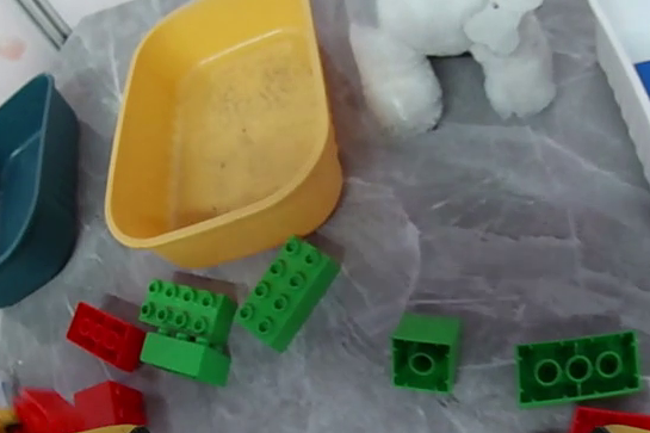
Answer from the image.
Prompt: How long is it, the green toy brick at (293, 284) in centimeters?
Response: ~6.1 centimetres

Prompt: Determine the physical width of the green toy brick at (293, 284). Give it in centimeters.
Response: ~3.6 centimetres

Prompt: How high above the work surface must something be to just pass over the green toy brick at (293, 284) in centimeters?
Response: ~2.2 centimetres

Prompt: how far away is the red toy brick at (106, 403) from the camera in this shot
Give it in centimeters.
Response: ~27.0 centimetres

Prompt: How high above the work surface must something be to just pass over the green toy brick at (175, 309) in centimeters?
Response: ~2.4 centimetres

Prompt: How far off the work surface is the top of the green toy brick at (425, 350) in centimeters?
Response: ~3.1 centimetres

